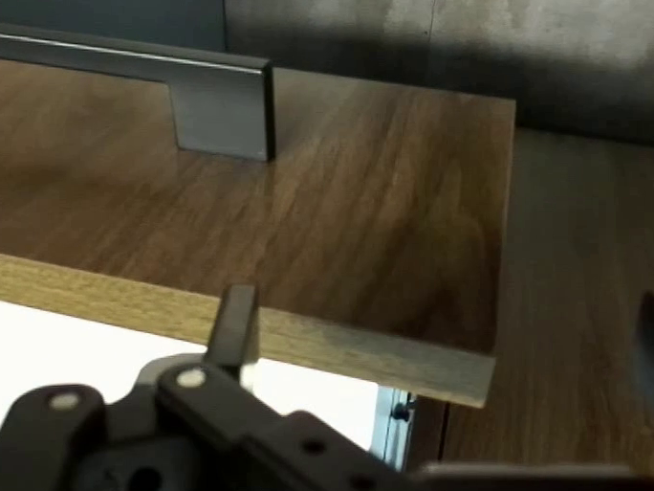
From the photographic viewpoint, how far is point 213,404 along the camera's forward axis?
0.356 feet

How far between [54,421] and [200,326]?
8.5 centimetres

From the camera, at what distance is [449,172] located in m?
0.23

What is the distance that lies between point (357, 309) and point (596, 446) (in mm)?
388

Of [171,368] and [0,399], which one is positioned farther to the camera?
[0,399]

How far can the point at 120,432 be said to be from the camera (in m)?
0.11

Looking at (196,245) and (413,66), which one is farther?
(413,66)

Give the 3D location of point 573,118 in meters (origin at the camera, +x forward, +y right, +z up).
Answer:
(0.947, 0.329, 0.171)

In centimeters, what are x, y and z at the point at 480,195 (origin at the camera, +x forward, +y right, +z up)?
(22.5, 4.9, 1.6)

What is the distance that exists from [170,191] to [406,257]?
7.6cm

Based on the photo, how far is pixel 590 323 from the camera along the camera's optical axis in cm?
59.8

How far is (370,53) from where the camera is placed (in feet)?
3.12

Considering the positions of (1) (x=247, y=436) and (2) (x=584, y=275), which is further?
(2) (x=584, y=275)

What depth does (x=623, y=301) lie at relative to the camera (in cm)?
62.3

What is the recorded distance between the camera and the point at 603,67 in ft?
2.96

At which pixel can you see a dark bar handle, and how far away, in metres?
[12,49], 0.227 metres

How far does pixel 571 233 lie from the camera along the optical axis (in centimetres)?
70.1

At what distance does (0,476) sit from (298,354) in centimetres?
9.8
